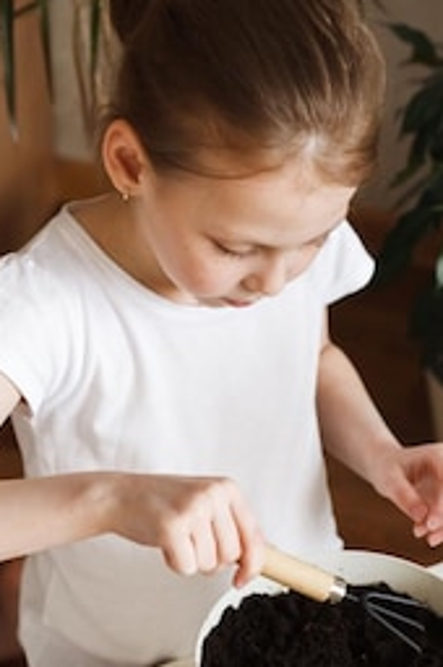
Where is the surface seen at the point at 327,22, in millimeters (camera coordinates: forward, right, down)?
(1103, 72, -212)

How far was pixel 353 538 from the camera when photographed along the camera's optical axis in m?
2.19

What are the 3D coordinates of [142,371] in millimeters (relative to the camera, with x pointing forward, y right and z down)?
(1338, -65, 31)

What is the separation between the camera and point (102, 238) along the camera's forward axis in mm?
1317

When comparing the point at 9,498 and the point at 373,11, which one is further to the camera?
the point at 373,11

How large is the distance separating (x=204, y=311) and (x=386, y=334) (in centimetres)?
125

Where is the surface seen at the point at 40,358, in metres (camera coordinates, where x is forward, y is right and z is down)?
(1.24, -0.14, 0.02)

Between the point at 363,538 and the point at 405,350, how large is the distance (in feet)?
1.46

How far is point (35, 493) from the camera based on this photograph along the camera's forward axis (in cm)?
104

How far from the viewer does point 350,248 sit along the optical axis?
55.5 inches

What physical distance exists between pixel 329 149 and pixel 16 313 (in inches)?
11.2

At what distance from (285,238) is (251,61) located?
0.41 feet

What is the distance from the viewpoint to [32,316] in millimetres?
1243

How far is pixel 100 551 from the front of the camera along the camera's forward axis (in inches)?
57.2

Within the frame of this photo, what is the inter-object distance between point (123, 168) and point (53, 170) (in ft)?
4.85

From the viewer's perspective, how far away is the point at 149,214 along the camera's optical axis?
3.86 feet

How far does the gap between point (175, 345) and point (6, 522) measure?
34 cm

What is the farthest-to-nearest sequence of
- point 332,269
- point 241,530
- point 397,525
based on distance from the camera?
point 397,525, point 332,269, point 241,530

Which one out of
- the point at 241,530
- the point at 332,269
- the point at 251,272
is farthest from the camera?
the point at 332,269

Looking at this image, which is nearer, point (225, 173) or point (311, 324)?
point (225, 173)

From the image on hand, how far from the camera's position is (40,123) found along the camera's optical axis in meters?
2.53

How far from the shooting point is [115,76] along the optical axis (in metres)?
1.19

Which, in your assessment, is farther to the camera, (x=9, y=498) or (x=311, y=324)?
(x=311, y=324)
